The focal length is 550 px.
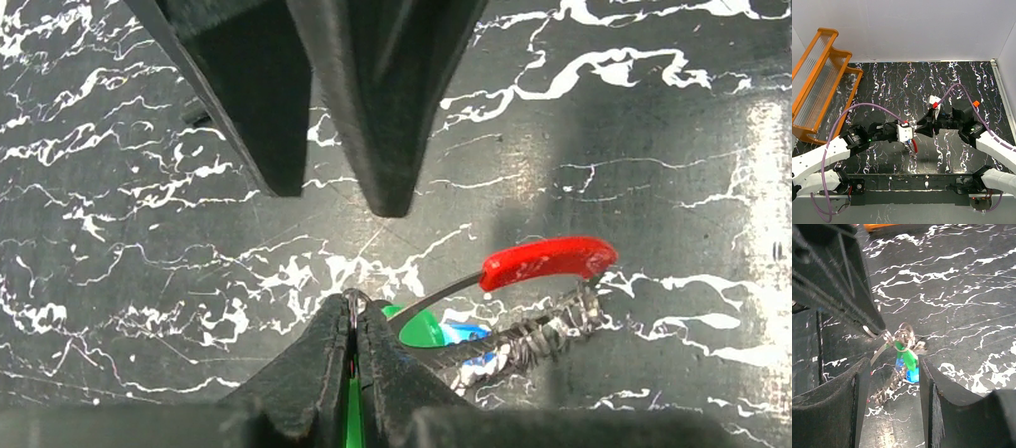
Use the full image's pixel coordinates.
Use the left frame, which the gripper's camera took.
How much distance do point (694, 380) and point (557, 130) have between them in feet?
0.476

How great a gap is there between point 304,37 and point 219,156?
31.9cm

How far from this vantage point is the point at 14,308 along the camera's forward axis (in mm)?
462

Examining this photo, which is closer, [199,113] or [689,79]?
[689,79]

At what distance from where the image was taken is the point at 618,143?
29.8 centimetres

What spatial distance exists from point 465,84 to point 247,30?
0.711 ft

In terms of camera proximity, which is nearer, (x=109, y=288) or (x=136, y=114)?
(x=109, y=288)

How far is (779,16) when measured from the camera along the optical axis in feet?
0.929

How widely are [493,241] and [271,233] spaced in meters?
0.153

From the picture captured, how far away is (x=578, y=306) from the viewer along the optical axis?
0.935 ft

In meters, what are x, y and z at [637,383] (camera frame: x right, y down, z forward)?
(0.117, 0.077, 0.267)

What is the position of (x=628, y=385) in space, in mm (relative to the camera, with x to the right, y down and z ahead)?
(113, 79, 268)

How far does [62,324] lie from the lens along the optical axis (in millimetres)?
433

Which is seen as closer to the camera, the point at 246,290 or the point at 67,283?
the point at 246,290

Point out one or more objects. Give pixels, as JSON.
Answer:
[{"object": "thin silvery keyring", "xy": [354, 296]}, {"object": "braided chain", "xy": [545, 331]}, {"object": "red-headed key", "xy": [550, 260]}]

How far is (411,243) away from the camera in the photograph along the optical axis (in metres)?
0.330

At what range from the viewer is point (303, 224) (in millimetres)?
363

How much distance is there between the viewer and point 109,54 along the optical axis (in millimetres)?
490
